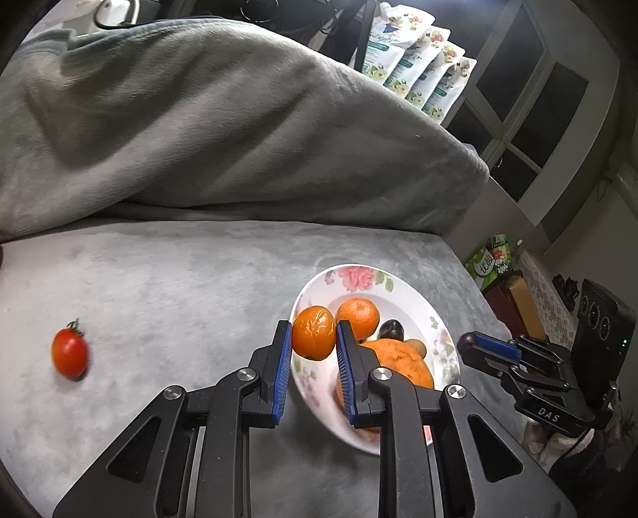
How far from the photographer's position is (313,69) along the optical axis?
0.167 m

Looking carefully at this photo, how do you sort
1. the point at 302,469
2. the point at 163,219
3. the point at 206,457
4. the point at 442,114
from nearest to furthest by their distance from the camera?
1. the point at 206,457
2. the point at 302,469
3. the point at 163,219
4. the point at 442,114

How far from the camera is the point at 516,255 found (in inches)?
35.66

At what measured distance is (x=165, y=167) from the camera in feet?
0.565

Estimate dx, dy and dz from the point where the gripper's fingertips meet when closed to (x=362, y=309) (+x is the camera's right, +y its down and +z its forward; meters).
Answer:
(0.040, 0.002, 0.070)

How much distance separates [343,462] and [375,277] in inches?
7.03

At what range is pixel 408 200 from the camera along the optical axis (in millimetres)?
361

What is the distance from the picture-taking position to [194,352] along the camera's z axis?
152mm

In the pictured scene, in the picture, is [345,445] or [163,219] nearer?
[345,445]

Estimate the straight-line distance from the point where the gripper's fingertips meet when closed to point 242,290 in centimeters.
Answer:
9.7

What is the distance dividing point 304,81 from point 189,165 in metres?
0.128

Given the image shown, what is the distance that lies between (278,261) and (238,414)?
19.2 centimetres

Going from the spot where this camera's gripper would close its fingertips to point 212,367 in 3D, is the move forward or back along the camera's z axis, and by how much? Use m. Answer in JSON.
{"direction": "forward", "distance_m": 0.020}

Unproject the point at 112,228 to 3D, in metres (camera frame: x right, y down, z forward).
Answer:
(-0.196, -0.035, 0.176)

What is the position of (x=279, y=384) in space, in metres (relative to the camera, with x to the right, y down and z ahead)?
(-0.013, 0.044, 0.081)

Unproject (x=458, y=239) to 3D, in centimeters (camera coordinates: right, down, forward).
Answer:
(39.4, -6.9, 58.5)

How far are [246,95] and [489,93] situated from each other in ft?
5.734

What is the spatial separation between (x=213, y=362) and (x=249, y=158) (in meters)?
0.179

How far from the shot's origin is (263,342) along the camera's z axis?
0.181 m

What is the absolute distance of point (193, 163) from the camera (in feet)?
0.618

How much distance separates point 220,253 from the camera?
0.221 meters

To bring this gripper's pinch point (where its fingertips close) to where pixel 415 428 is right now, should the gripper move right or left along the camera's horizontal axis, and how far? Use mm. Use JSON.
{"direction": "right", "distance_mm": 28}

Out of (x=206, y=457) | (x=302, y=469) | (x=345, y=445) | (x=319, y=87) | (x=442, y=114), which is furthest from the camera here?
(x=442, y=114)

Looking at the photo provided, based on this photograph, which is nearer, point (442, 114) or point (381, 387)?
point (381, 387)

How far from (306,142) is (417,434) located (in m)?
0.238

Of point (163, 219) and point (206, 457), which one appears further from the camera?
point (163, 219)

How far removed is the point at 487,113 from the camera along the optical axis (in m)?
1.123
